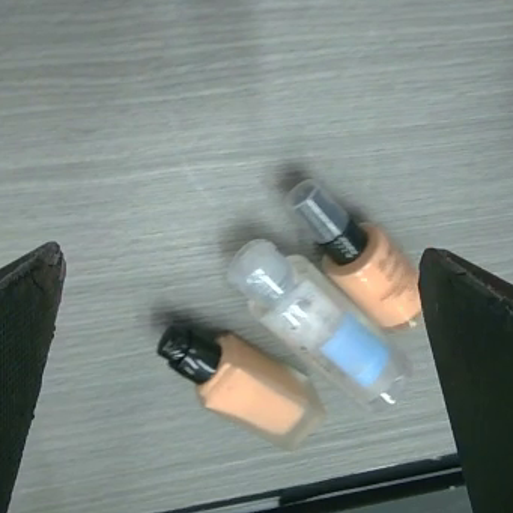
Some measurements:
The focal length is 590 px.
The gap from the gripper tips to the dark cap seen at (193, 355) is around 16.7 cm.
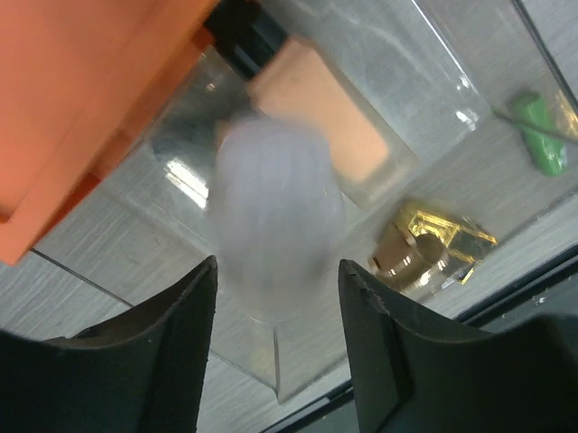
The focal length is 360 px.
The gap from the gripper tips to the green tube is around 22.4 cm.
